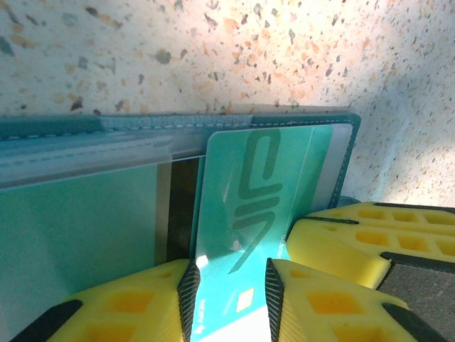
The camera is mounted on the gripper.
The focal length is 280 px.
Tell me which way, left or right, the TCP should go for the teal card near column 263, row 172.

Right.

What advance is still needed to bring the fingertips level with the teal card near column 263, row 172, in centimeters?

1.8 centimeters.

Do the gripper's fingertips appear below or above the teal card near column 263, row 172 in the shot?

Below.

